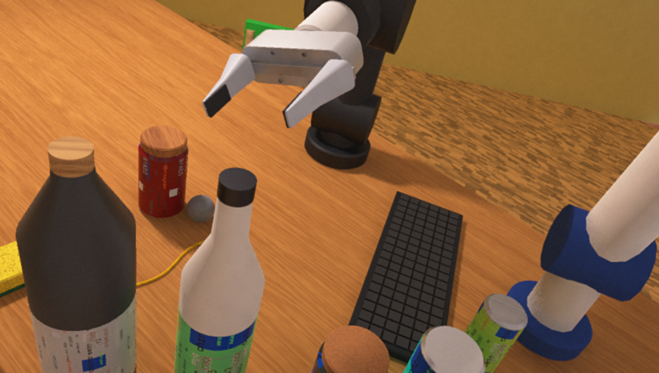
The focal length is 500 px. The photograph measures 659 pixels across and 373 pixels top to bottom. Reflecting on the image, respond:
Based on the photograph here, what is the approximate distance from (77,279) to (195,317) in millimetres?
105

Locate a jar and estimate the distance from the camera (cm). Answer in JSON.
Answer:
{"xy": [162, 171], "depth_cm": 71.4}

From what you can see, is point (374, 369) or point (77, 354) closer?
point (77, 354)

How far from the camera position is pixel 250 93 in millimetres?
1155

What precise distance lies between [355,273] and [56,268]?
0.468m

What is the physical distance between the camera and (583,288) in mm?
669

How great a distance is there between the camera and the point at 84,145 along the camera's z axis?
372mm

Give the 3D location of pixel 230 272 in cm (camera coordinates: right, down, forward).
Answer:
(-8.4, 7.3, 42.8)

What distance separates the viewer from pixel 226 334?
457 millimetres

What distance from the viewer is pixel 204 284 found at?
43.0cm

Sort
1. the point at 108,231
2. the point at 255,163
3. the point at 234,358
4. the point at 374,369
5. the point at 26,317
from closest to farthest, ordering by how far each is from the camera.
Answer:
the point at 108,231, the point at 234,358, the point at 374,369, the point at 26,317, the point at 255,163

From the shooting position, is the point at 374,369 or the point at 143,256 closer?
the point at 374,369

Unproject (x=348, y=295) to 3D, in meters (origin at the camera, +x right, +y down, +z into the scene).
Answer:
(0.028, 0.158, 0.732)

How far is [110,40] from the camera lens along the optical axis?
1209 mm

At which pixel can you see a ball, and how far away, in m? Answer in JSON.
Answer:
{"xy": [200, 208], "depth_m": 0.757}

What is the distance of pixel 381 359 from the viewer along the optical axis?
20.90 inches

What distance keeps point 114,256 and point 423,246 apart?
1.783 ft

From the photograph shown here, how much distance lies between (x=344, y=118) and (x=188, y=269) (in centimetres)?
55.2

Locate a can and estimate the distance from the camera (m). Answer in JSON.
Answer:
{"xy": [496, 327], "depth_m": 0.576}

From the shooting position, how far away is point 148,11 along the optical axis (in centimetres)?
140.5

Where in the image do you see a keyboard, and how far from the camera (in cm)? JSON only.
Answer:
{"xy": [409, 275], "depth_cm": 77.0}
